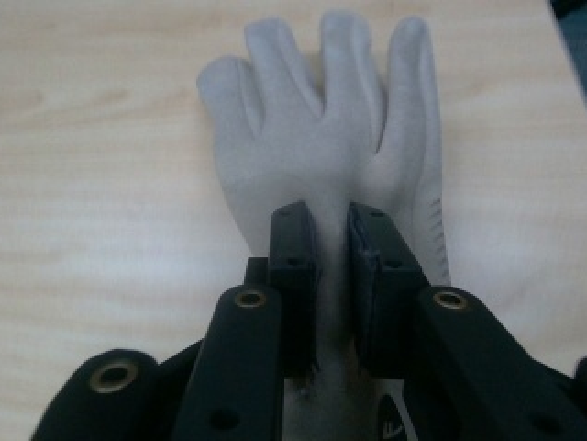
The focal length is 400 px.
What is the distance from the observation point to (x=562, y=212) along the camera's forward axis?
0.158m

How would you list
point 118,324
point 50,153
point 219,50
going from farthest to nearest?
point 219,50 > point 50,153 > point 118,324

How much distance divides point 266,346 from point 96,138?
0.180 m

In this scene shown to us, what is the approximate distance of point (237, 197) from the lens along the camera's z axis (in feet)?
0.541

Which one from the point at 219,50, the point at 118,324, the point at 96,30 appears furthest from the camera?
the point at 96,30

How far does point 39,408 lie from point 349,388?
0.381ft

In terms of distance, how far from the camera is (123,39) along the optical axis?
238mm

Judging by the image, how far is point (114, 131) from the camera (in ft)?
0.661

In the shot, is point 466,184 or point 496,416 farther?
point 466,184

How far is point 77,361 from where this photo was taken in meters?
0.146

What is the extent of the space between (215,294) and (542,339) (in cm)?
11.6

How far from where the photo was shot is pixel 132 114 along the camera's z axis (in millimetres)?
206

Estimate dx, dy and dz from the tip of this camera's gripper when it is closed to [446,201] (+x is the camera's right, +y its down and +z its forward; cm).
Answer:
(5.6, -1.4, 5.1)

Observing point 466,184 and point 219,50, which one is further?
point 219,50

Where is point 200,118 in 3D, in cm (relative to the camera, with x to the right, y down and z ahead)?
(-4.7, -5.1, 20.0)

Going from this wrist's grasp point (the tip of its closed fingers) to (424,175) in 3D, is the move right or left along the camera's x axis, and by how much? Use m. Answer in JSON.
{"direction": "right", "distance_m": 0.045}

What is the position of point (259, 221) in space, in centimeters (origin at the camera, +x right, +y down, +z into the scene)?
(-1.3, 0.0, 15.7)

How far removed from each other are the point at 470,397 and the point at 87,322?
0.145 metres

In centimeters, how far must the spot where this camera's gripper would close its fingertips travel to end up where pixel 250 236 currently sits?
5.1

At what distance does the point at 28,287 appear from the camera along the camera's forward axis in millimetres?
163

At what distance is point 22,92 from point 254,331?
235mm

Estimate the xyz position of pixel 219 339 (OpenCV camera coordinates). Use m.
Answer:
(-0.012, 0.018, 0.062)

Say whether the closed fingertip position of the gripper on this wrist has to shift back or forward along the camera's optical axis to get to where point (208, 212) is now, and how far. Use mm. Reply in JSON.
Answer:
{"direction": "forward", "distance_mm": 60}

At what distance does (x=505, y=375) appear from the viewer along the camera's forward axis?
0.178 feet

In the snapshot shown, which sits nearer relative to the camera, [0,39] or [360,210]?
[360,210]

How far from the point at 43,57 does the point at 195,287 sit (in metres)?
0.187

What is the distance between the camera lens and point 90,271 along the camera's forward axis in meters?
0.164
